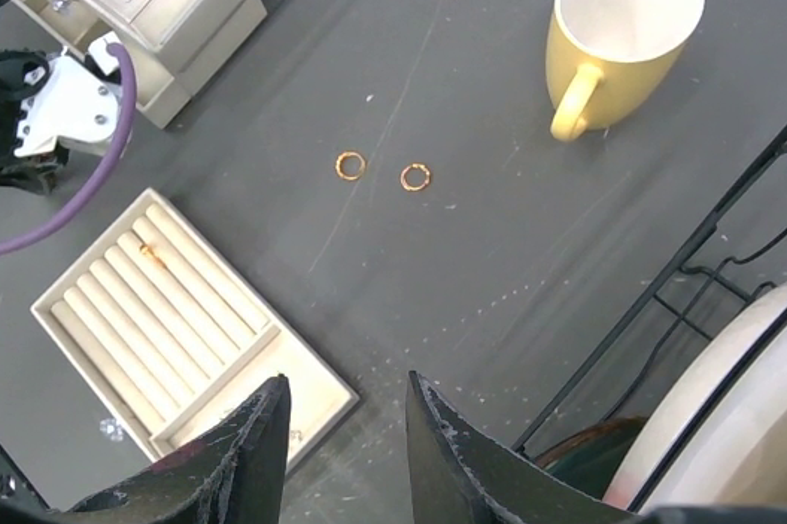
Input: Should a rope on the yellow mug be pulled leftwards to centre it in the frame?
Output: yes
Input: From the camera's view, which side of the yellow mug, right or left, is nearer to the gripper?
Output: left
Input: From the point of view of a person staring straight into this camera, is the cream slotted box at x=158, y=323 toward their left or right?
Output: right
